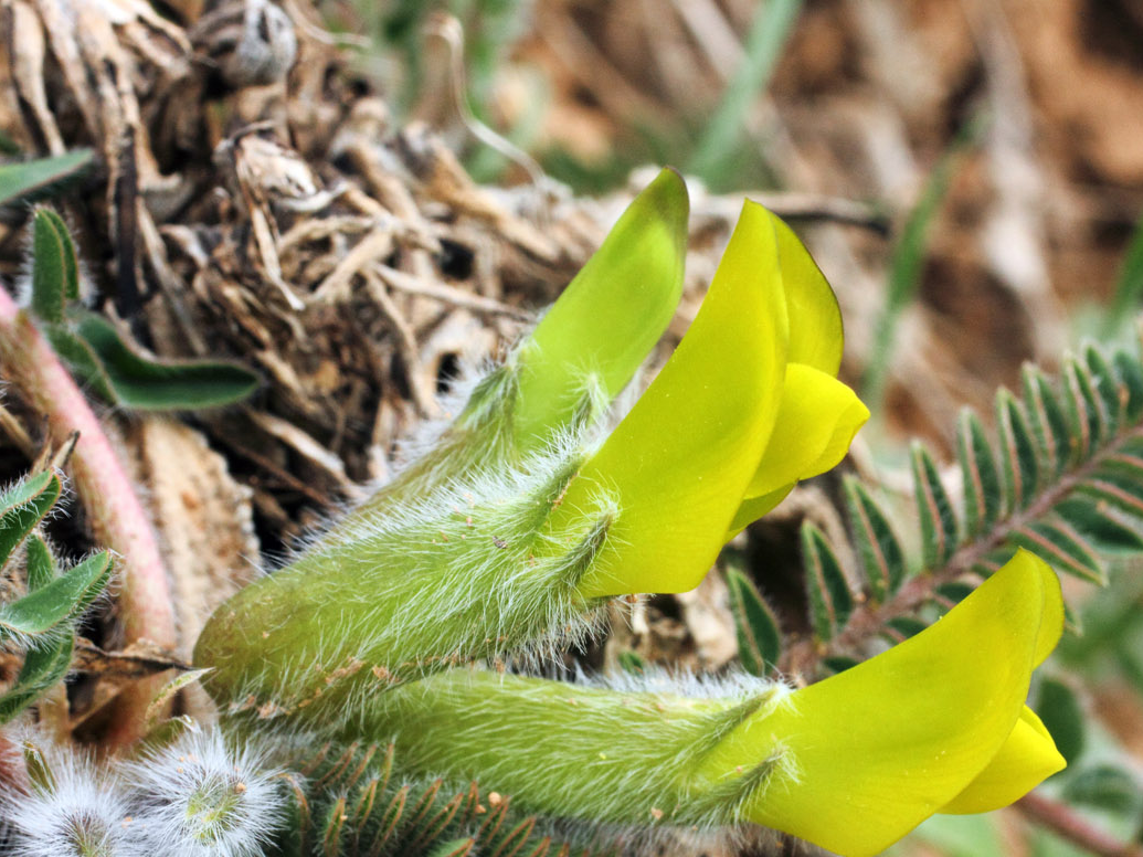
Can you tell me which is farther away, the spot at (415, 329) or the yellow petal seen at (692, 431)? spot at (415, 329)
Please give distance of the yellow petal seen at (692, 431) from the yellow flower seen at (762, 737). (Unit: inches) 0.4
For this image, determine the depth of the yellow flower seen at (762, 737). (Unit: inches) 2.1
